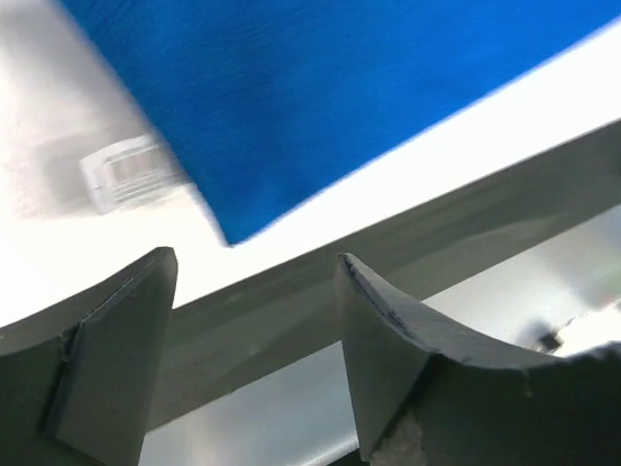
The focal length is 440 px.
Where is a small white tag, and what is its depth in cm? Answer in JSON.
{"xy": [134, 168], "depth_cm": 15.3}
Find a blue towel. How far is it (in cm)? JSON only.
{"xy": [284, 58], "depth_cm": 13.5}
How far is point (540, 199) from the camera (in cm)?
31.7
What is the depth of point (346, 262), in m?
0.132
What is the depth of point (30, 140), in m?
0.130
